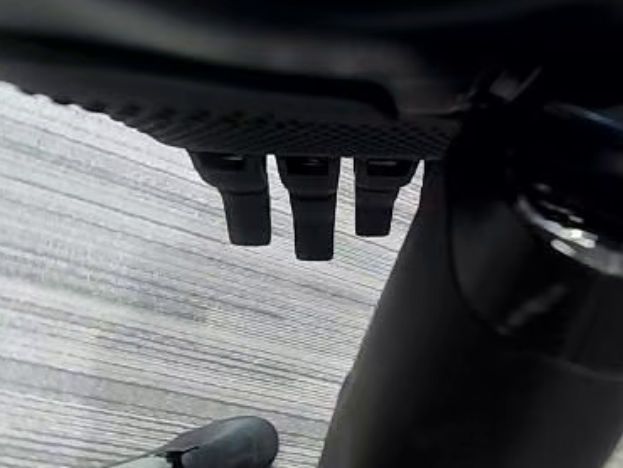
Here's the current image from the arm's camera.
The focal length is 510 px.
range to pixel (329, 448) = 10.1 cm
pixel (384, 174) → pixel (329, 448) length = 6.2 cm
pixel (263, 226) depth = 15.9 cm
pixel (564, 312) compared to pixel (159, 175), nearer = Pixel (564, 312)
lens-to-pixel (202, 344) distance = 57.5 cm
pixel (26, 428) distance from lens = 51.5 cm
